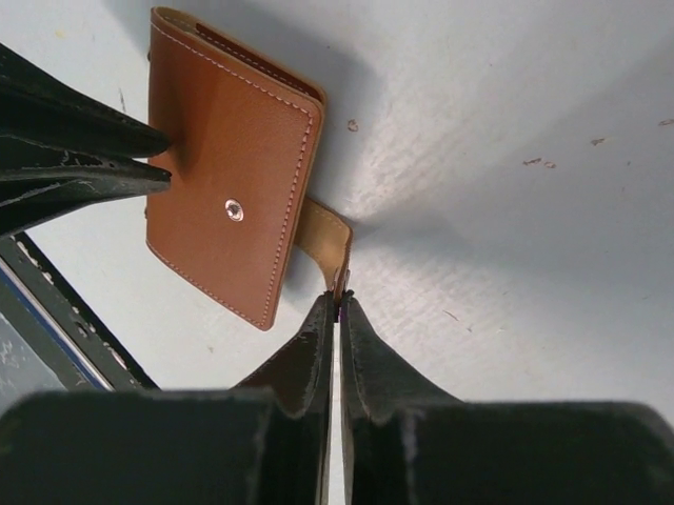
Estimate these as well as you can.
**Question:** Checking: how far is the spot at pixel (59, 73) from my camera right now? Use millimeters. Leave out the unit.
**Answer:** 216

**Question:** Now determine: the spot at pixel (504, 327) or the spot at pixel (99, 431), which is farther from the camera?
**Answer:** spot at pixel (504, 327)

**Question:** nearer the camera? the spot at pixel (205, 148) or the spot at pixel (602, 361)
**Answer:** spot at pixel (602, 361)

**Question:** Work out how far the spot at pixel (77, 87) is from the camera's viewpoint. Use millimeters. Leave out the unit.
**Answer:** 214

